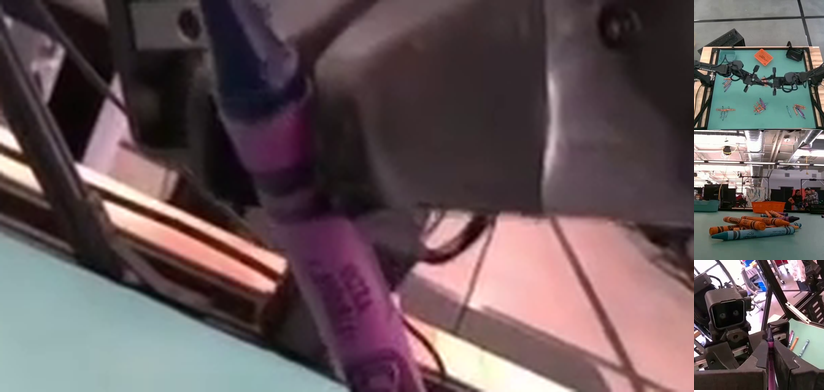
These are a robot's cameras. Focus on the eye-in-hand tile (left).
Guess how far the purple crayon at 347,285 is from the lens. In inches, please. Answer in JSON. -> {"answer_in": 4.6}
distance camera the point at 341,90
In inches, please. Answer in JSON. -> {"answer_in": 4.3}
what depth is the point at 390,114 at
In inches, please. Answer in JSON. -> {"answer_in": 4.3}
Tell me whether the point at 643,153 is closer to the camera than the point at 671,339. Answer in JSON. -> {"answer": true}
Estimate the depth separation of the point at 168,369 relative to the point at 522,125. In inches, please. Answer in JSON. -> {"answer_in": 16.7}
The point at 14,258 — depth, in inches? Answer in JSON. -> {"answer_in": 22.1}
